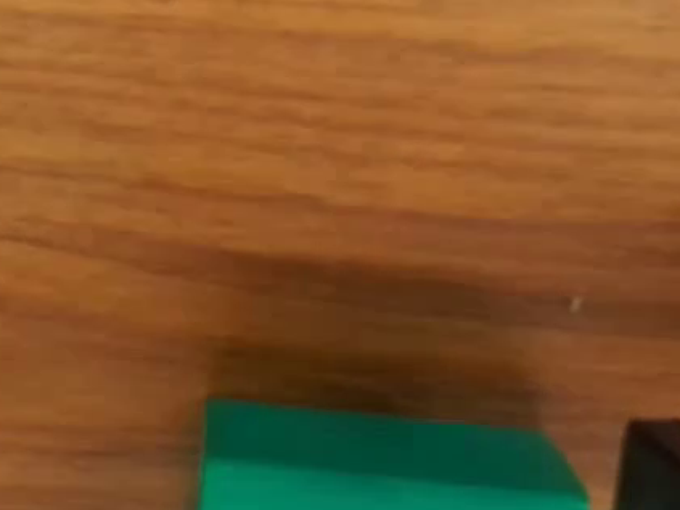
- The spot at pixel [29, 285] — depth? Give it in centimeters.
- I'd estimate 20.3 cm.
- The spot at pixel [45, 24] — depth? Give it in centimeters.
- I'd estimate 19.5 cm.
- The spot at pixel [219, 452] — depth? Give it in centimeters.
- I'd estimate 18.5 cm.
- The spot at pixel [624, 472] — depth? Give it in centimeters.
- I'd estimate 16.8 cm.
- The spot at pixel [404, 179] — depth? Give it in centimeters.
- I'd estimate 20.7 cm.
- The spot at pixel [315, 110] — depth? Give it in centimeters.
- I'd estimate 20.3 cm.
